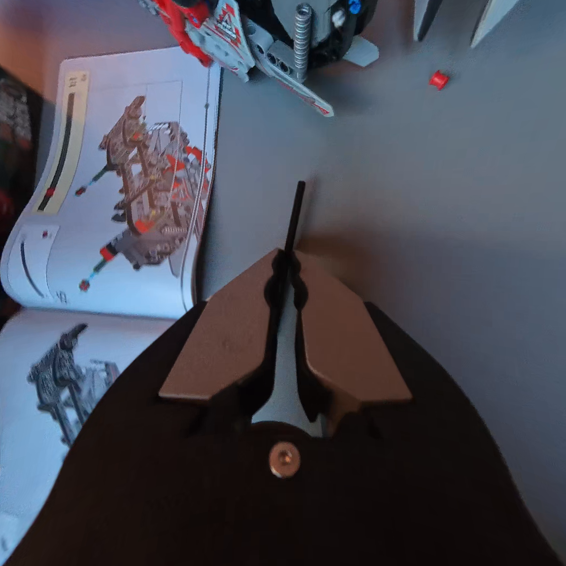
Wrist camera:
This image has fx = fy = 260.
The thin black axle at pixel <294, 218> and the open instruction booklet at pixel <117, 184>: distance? 125 mm
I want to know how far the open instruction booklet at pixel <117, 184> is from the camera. 177 mm
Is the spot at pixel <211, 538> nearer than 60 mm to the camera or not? yes
